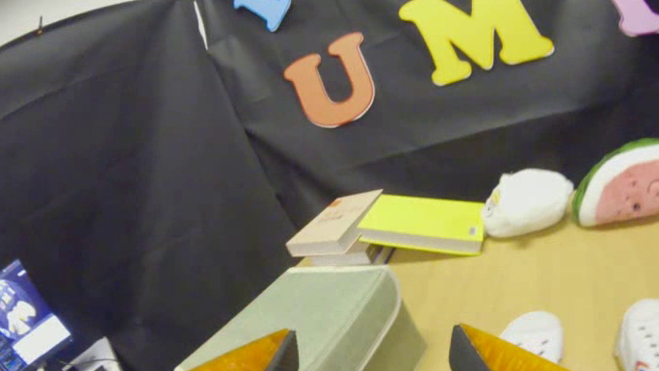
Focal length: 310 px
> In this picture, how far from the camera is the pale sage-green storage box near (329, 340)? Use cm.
25.5 cm.
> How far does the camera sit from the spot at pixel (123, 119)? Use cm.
91.7 cm.
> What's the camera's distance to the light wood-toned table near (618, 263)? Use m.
0.300 m.
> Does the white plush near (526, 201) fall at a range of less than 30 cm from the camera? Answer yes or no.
No.
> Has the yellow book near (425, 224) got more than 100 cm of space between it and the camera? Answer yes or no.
No.
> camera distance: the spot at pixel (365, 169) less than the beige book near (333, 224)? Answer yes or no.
No.
